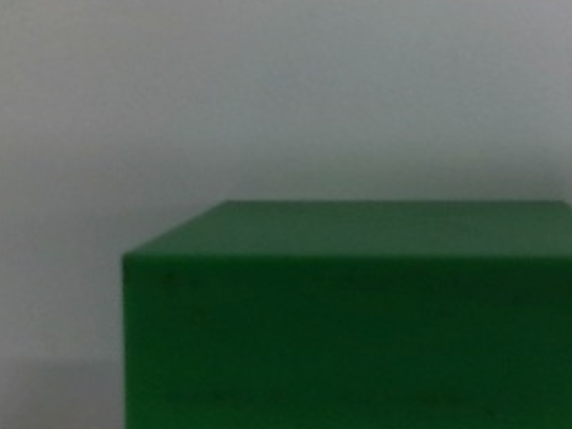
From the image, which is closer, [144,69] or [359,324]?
[359,324]

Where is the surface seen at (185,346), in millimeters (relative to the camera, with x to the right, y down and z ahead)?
(-10, 13, 101)

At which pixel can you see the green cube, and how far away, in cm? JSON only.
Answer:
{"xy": [379, 388], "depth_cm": 9.9}

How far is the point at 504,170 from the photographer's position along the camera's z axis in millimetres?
148

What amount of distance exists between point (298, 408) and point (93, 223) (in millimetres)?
67

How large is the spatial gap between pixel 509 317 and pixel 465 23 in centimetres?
6.2

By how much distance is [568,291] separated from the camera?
96mm

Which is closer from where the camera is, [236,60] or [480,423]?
[480,423]

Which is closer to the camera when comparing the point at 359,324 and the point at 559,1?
the point at 359,324

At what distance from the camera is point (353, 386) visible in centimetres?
9.9

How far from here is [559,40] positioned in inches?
5.68

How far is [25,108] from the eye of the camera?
15.5 centimetres

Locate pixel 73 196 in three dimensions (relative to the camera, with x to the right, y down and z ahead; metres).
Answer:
(-0.033, -0.003, 0.156)

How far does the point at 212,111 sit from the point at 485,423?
0.236ft

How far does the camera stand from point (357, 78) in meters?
0.149

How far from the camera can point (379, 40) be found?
0.148 meters

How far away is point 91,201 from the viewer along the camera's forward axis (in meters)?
0.156

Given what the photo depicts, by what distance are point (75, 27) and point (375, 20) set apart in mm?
46
